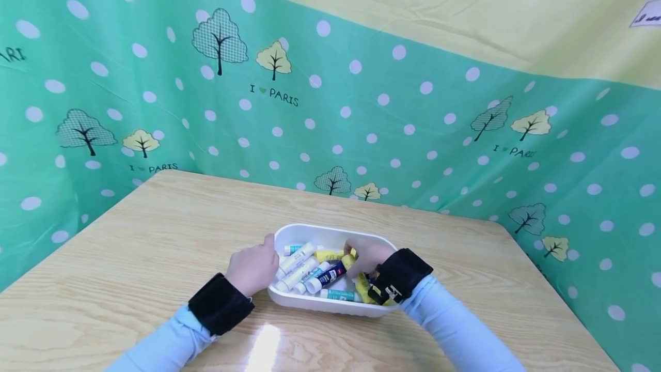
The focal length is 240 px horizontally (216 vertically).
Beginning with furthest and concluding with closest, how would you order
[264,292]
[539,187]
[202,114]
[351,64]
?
1. [539,187]
2. [202,114]
3. [351,64]
4. [264,292]

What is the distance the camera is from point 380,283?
355mm

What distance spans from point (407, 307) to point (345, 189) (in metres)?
0.399

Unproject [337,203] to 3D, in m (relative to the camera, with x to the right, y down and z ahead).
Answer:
(0.008, 0.054, 0.667)

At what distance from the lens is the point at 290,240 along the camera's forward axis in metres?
0.487

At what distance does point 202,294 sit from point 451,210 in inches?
26.15

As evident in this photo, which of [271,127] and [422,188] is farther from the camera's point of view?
[422,188]

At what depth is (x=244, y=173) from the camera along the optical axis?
0.655 meters

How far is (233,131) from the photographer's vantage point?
0.589 meters

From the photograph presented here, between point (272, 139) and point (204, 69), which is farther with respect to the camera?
point (272, 139)

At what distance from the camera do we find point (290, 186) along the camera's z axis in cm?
67.5

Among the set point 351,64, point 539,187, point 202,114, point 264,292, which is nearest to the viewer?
point 264,292

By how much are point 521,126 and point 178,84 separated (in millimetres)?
800

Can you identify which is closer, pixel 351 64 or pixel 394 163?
pixel 351 64

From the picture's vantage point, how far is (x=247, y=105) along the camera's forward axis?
0.556 metres

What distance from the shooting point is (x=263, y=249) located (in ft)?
1.266

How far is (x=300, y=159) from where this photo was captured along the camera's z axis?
62.3 centimetres

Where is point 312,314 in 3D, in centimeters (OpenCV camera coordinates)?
(-3.6, 23.7, 40.1)

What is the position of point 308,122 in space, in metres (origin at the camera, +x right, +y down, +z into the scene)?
(-0.061, -0.167, 0.567)

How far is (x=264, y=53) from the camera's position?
19.85 inches

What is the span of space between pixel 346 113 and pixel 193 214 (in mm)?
428

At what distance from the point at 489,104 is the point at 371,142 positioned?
0.875 ft

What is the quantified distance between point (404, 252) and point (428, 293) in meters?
0.063
